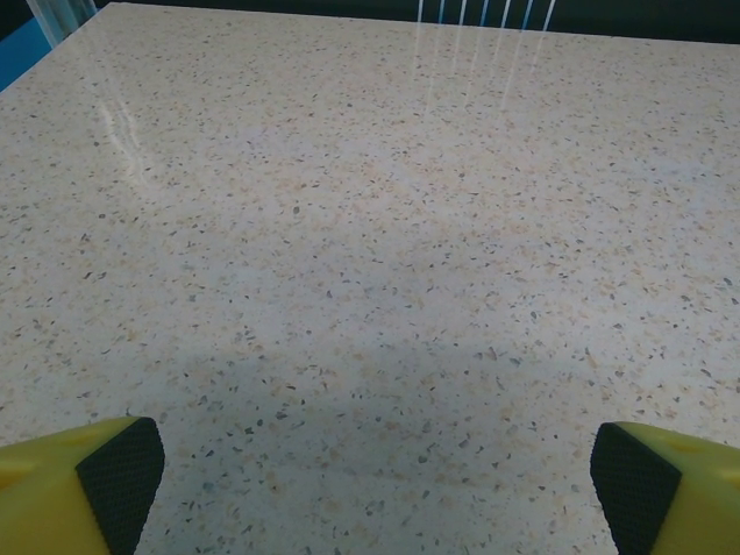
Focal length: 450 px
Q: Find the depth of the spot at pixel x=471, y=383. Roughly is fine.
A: Around 7 in
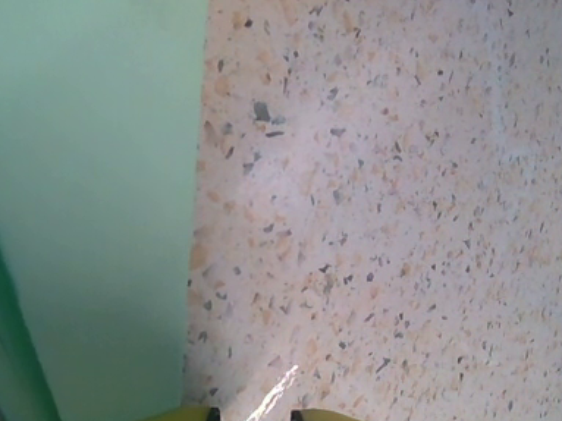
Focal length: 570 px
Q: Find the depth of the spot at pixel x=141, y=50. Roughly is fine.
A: Around 3 in
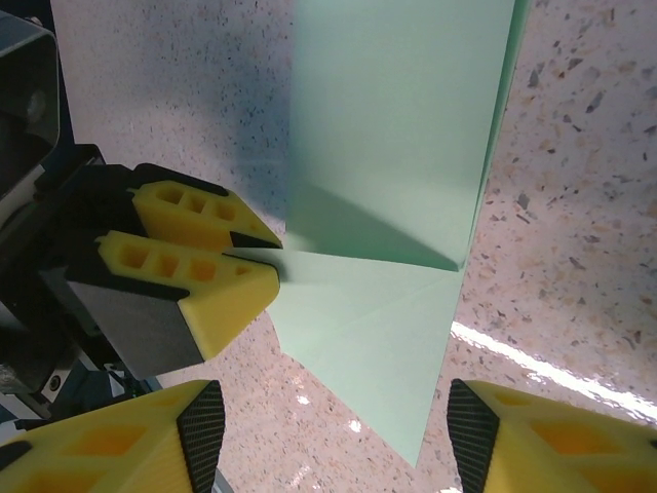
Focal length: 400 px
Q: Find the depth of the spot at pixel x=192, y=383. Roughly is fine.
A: Around 3 in
